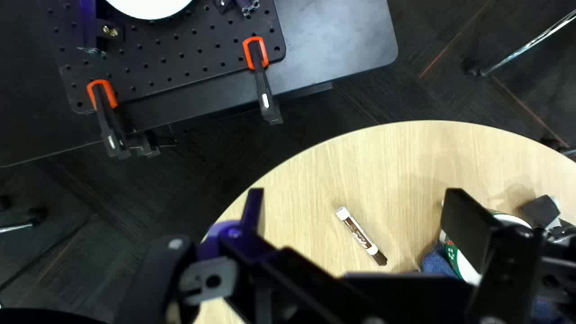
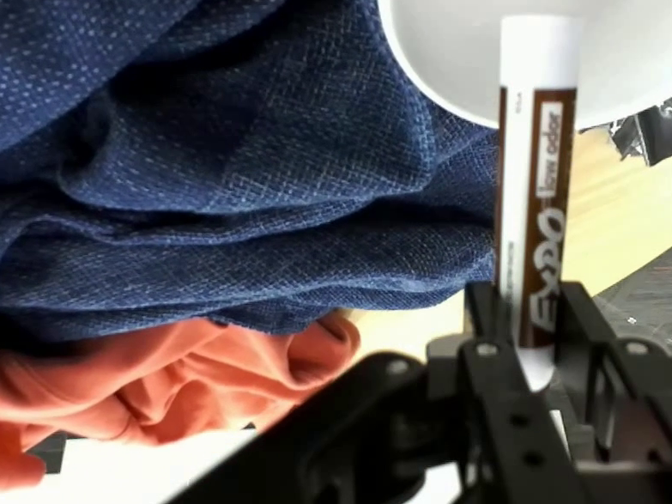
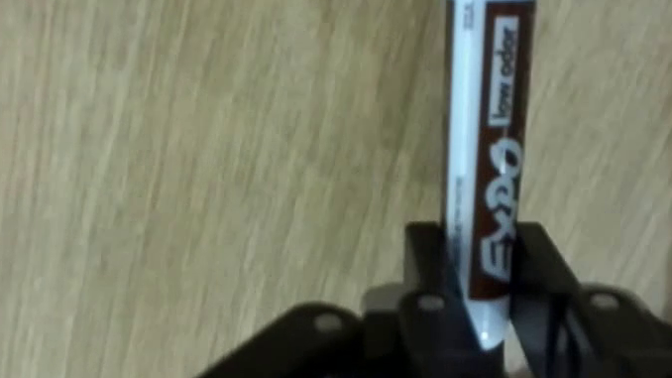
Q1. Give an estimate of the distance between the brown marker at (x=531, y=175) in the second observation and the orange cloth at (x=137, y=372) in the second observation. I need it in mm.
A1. 299 mm

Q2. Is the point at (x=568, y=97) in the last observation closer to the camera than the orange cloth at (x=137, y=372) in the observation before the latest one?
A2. yes

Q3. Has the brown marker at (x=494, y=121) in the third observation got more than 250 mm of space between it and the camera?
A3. no

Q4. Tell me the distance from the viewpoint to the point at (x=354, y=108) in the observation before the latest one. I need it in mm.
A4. 254 mm

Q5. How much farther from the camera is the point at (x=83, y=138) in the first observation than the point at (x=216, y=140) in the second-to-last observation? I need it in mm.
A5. 266 mm

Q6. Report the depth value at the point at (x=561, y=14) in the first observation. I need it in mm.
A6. 1286 mm

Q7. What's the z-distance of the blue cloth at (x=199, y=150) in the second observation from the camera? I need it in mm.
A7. 246 mm

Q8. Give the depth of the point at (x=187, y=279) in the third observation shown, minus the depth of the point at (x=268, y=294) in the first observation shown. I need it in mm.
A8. 104 mm

